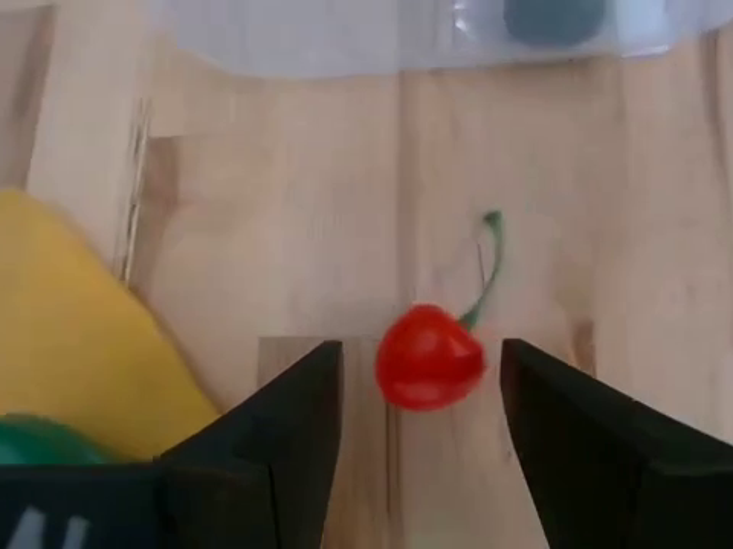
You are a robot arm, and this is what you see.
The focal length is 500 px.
Guess how far the small red cherry at (428, 362) is from the lens. Report lengths in m.
0.12 metres.

